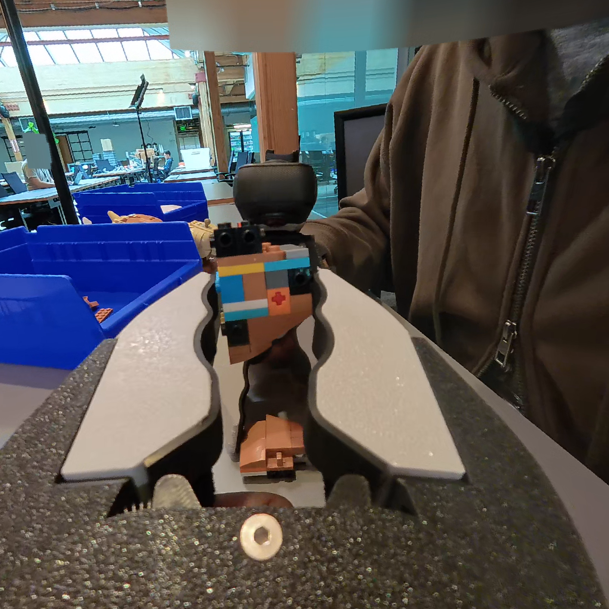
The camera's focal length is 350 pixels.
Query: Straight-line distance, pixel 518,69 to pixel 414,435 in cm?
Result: 22.3
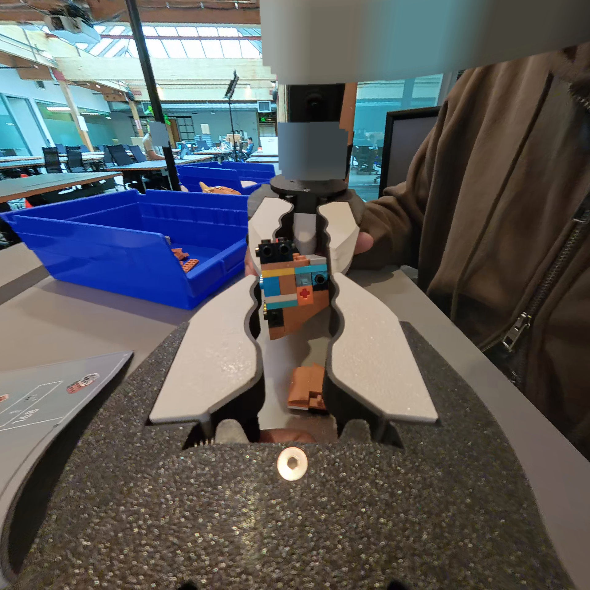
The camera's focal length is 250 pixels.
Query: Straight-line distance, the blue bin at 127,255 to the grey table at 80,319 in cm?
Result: 10.2
